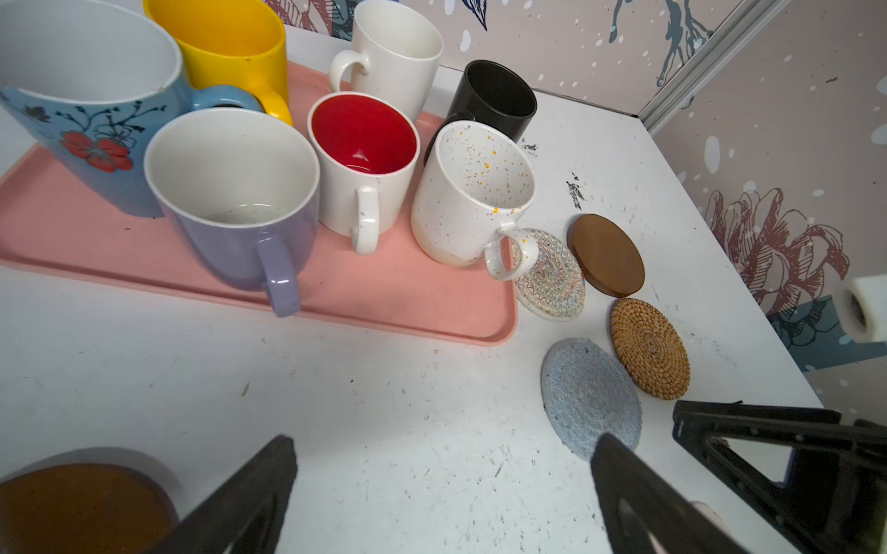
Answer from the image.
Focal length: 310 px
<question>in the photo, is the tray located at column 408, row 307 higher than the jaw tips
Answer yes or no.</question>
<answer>Yes</answer>
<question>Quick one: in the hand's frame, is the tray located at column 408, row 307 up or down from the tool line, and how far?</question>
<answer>0.061m down</answer>
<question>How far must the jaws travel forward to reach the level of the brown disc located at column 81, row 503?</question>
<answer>0.030m</answer>
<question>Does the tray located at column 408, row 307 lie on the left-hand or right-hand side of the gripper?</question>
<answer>Left</answer>
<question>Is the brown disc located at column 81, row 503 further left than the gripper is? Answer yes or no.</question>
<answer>Yes</answer>
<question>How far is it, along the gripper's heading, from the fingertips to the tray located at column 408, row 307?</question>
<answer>0.168m</answer>
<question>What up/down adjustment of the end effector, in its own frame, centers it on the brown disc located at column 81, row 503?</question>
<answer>0.078m down</answer>
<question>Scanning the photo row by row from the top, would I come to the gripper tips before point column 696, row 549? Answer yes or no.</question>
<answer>Yes</answer>
